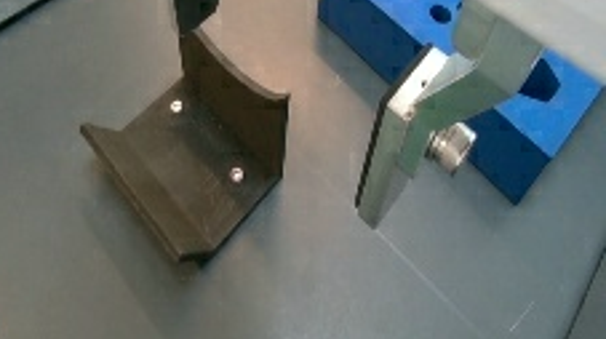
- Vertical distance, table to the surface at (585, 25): 9.7 in
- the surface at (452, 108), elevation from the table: 8.3 in
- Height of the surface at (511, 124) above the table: 1.9 in
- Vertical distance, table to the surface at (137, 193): 1.4 in
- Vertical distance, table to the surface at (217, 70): 1.9 in
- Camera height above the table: 11.2 in
